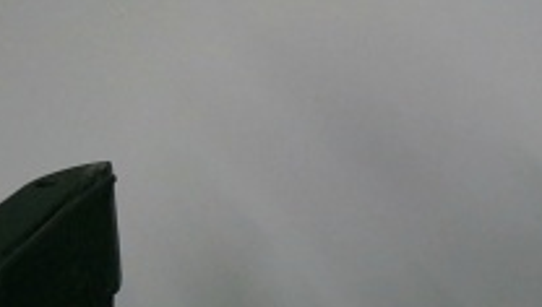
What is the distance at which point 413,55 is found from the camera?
174 millimetres

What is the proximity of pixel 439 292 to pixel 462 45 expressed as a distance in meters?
0.08

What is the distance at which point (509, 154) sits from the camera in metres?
0.15

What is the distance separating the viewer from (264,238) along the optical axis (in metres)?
0.15

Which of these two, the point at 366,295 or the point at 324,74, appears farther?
the point at 324,74

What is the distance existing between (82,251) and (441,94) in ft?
0.39

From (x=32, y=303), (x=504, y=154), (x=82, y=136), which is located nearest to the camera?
(x=32, y=303)

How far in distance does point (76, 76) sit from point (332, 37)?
8.3 centimetres

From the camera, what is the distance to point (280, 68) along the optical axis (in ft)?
0.58

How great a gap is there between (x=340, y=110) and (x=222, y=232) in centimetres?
4.9

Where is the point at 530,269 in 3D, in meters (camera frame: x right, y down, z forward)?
(0.063, 0.028, 0.132)

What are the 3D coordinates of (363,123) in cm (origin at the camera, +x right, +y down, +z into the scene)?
(2.7, -0.9, 16.3)

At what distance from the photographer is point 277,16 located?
0.19 m

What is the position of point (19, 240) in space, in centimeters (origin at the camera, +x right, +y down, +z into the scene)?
(-2.9, 1.0, 6.9)

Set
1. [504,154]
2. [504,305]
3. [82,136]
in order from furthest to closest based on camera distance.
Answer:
[82,136], [504,154], [504,305]

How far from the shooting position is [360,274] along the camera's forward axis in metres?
0.14

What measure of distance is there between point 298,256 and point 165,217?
0.04m

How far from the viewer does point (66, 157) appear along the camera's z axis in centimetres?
17.1

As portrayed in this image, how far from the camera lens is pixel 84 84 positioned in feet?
0.61

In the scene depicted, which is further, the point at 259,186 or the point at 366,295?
the point at 259,186

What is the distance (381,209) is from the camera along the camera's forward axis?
0.482 feet

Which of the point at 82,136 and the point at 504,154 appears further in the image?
the point at 82,136
